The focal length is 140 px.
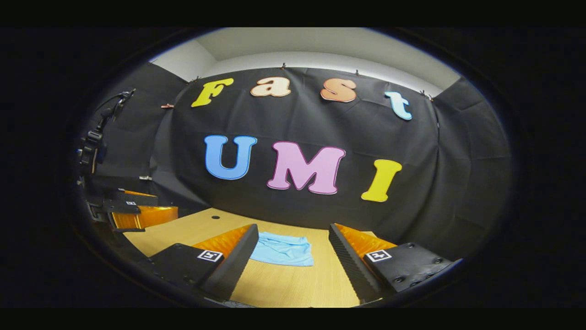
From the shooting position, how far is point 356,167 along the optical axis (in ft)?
2.321

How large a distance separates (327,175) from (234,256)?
0.699 m

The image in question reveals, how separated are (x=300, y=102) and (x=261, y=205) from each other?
2.374 feet

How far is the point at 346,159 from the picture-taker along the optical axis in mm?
706

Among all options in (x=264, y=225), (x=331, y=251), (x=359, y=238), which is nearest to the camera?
(x=359, y=238)

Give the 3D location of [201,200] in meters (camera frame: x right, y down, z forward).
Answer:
(-0.665, 0.201, 0.819)

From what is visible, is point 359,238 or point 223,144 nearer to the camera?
point 359,238

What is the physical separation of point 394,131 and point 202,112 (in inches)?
48.65

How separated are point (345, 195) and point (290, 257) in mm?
484

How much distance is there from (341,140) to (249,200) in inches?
26.62

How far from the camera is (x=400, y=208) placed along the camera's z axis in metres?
0.707

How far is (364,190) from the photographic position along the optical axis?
72.9cm

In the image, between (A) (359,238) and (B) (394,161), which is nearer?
(A) (359,238)

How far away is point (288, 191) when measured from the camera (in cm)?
78.7

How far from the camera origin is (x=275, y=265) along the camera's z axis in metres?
0.469

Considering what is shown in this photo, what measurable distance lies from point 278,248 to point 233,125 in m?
0.831

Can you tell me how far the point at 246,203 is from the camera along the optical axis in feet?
2.748

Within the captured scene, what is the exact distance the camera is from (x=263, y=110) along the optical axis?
0.699 meters

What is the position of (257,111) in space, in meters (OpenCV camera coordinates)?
(-0.209, -0.425, 0.704)

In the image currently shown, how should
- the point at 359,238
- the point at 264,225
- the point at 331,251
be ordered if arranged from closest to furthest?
the point at 359,238, the point at 331,251, the point at 264,225

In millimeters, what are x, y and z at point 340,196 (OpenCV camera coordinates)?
(272, 135, 755)

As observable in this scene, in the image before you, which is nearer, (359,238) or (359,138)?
(359,238)

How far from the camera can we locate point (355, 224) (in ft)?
2.562
